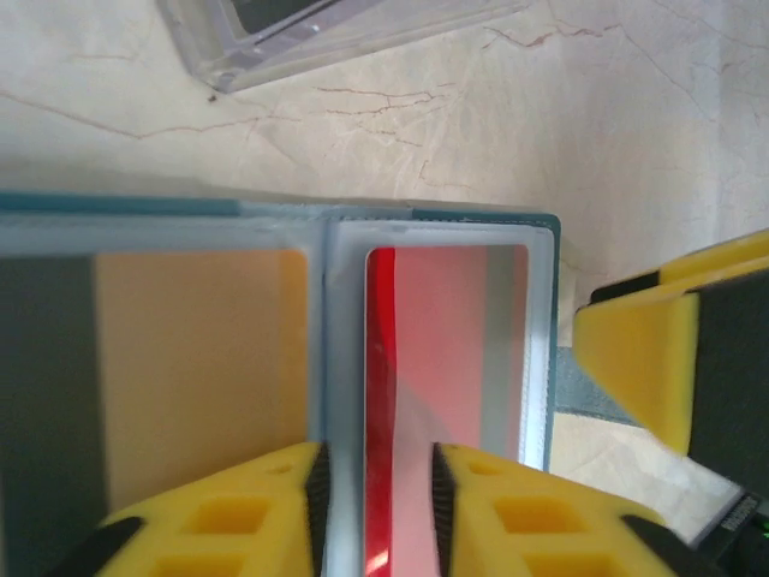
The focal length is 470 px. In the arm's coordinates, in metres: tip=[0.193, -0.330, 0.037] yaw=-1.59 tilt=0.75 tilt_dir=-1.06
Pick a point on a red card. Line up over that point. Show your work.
Red card: pixel (382, 361)
Spot straight below the gripper: (356, 453)
Gap right in the image: about 0.007 m
Gap up in the image: about 0.018 m
Image right, in the arm's axes = (cos(yaw), sin(yaw)) = (cos(-1.59), sin(-1.59)) = (-0.019, -1.000)
Image up, in the arm's axes = (-sin(yaw), cos(yaw)) = (1.000, -0.019)
Move = gap right * image right + gap up * image up = 0.007 * (-0.019, -1.000) + 0.018 * (1.000, -0.019) = (0.018, -0.007) m
New position = tip + move = (0.193, -0.330) + (0.018, -0.007) = (0.211, -0.337) m
Distance to move = sqrt(0.018^2 + (-0.007)^2) = 0.019 m
Lined up before the move (within 0.02 m)? 0.019 < 0.02, so yes
